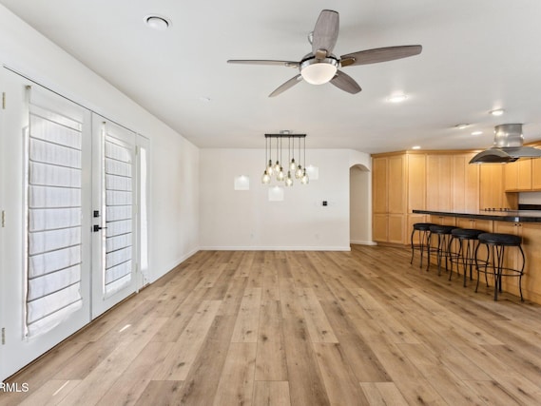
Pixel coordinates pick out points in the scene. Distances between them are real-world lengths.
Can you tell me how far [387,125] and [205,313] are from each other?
4310 millimetres

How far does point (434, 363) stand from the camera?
2075 mm

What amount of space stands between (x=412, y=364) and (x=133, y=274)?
331 centimetres

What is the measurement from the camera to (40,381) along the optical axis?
71.1 inches

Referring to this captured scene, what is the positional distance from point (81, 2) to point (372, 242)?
7624mm

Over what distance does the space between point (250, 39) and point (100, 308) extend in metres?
3.10

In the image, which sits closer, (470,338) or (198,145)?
(470,338)

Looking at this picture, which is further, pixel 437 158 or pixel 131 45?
pixel 437 158

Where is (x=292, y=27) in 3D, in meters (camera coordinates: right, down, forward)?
(0.17, -1.35, 2.01)

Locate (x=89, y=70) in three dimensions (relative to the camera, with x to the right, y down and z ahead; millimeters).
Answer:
(-1861, -1360, 2646)

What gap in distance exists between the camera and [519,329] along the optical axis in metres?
2.66

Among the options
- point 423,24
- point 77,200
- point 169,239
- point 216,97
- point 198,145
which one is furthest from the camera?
point 198,145

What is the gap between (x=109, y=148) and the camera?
2.97 m

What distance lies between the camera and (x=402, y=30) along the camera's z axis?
2.07 meters

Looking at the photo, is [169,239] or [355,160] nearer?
[169,239]

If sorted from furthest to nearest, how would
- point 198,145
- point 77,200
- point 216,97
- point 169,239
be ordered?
point 198,145, point 169,239, point 216,97, point 77,200

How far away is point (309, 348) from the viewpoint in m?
2.25

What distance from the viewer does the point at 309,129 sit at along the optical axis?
199 inches

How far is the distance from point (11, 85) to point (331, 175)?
610cm

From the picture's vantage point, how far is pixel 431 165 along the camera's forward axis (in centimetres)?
693

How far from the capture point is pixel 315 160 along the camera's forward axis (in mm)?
6867

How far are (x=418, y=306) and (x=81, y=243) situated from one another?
3.80m

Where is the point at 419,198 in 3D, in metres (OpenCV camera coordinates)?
(3.89, -0.12, 6.93)
